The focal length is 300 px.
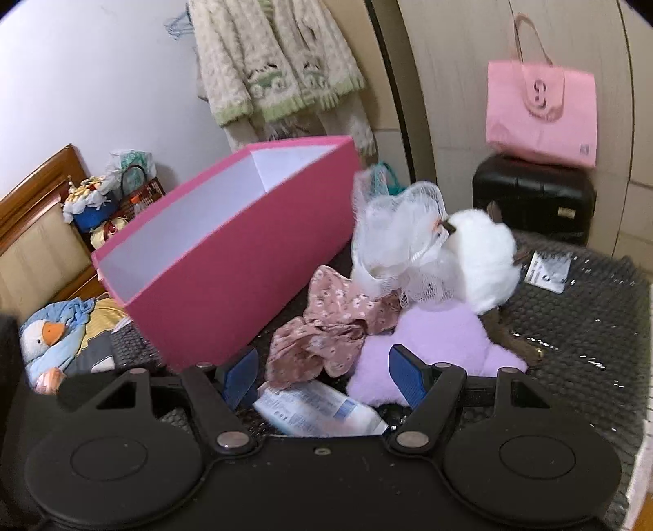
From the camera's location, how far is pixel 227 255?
233 millimetres

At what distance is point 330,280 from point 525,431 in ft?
0.541

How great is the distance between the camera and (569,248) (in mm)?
226

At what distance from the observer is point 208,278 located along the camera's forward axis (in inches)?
8.87

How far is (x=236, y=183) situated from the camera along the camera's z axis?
436 millimetres

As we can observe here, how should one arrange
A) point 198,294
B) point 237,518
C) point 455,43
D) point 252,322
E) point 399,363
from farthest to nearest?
1. point 455,43
2. point 252,322
3. point 198,294
4. point 399,363
5. point 237,518

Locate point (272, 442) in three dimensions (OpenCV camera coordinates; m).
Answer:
(-0.010, 0.033, 0.057)

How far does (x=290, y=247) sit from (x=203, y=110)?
1408 mm

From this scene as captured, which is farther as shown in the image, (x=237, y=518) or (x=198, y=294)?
(x=198, y=294)

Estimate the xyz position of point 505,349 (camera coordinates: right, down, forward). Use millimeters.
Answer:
(122, 42, 173)

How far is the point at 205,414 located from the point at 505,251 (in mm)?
211

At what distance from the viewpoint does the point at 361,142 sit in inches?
45.52

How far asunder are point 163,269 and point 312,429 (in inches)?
12.44

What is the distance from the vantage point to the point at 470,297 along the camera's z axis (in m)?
0.200

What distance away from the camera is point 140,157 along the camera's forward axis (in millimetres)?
1077

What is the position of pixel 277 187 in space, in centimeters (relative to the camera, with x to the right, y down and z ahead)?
(-3.7, -8.3, 25.1)

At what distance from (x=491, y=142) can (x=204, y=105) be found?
4.285 feet

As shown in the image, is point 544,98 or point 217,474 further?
point 544,98

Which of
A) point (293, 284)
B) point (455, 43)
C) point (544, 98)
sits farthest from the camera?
point (455, 43)

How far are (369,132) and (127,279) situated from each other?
111.1 centimetres

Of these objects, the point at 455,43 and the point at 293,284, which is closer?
the point at 293,284

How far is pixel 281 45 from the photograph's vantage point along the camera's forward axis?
78.1 centimetres

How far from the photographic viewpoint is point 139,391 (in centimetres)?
6.8
